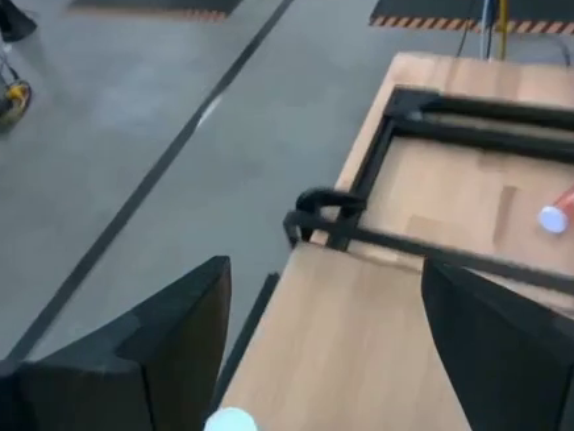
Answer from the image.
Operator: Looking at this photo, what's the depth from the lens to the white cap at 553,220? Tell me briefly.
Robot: Looks like 434 millimetres.
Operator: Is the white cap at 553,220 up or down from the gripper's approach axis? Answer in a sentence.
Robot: Move the gripper down.
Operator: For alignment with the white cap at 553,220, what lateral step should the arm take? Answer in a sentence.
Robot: I'd say 260 millimetres to the right.
